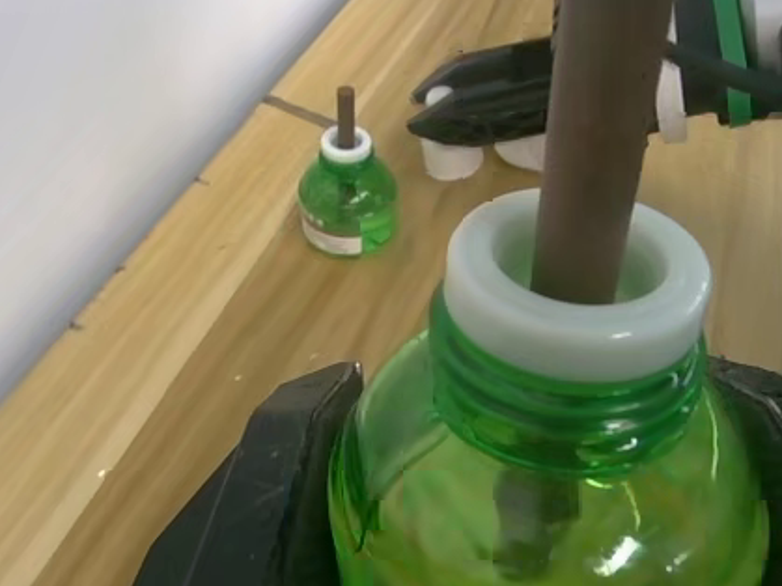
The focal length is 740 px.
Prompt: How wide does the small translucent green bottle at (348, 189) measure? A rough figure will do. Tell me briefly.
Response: The physical width of the small translucent green bottle at (348, 189) comes out to 4 cm.

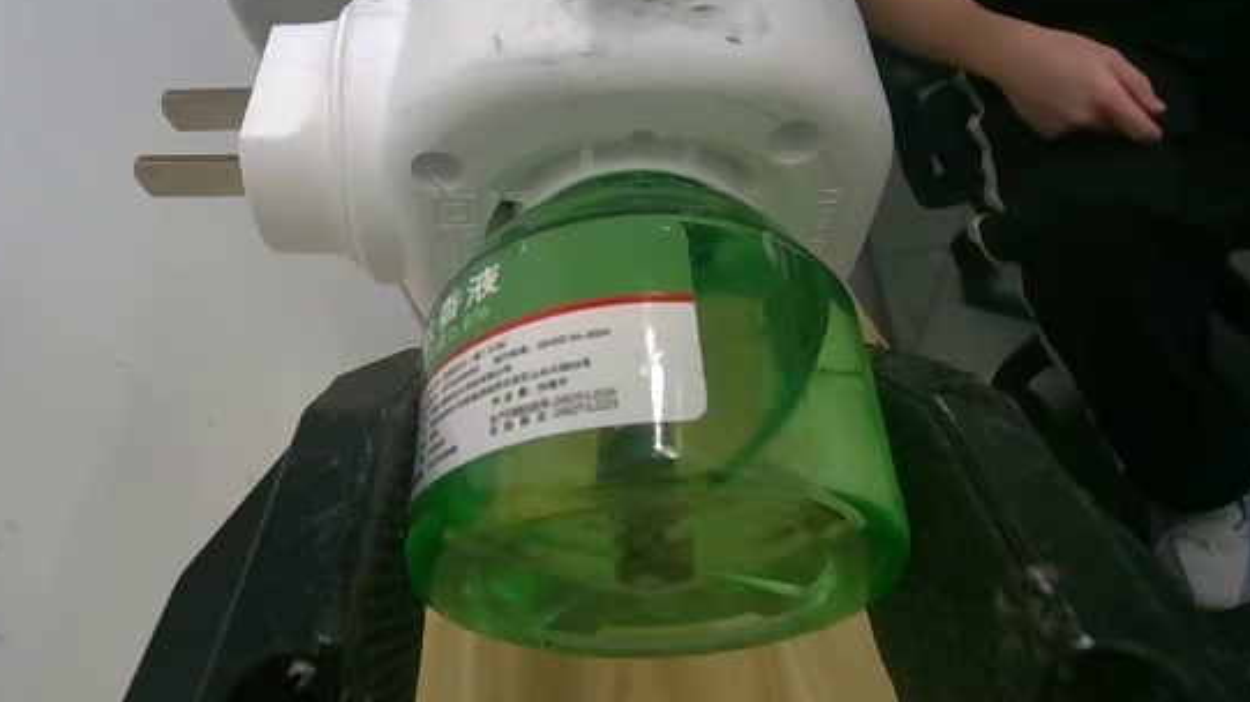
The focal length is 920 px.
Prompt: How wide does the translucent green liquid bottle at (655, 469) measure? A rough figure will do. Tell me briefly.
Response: The physical width of the translucent green liquid bottle at (655, 469) comes out to 4 cm.

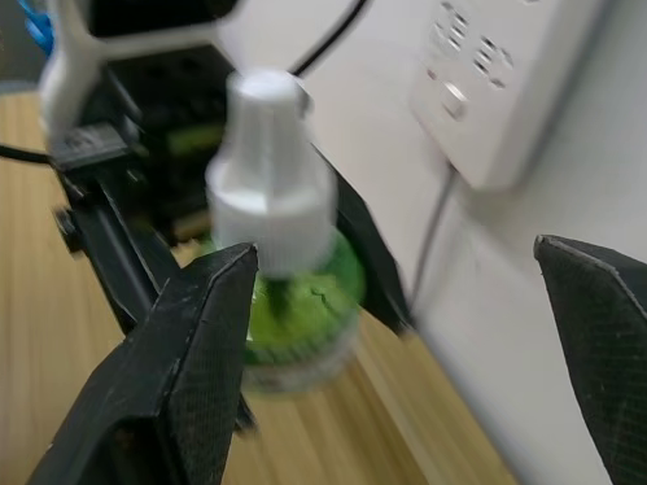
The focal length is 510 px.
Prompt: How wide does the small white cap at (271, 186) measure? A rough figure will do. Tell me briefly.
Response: The physical width of the small white cap at (271, 186) comes out to 3 cm.

